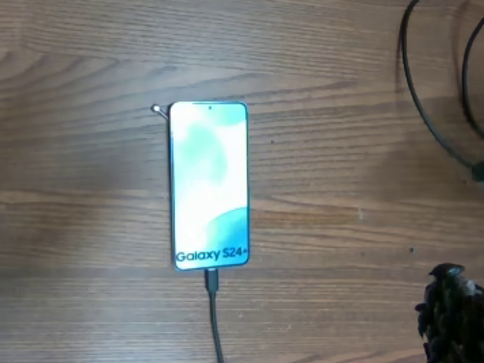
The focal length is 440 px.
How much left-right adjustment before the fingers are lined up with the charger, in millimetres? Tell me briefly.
30 millimetres right, more or less.
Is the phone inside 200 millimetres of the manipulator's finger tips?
no
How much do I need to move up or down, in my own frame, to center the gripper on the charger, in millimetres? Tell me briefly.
About 290 millimetres down.
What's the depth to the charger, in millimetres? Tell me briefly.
Approximately 430 millimetres.
